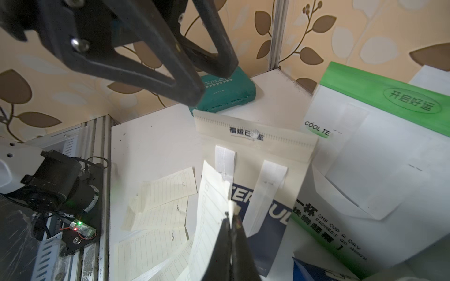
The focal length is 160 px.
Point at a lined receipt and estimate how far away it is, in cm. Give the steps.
Location: (147, 249)
Opposite edges: (137, 234), (155, 265)
Apparent size = √((155 − 137)² + (265 − 234)²) = 36 px
True size ≈ 7.3 cm
Distance from the camera = focal length × true size / apparent size = 160 × 7.3 / 36 = 32.4 cm
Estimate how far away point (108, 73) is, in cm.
9.1
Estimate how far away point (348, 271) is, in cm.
28.0
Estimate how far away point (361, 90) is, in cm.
20.8
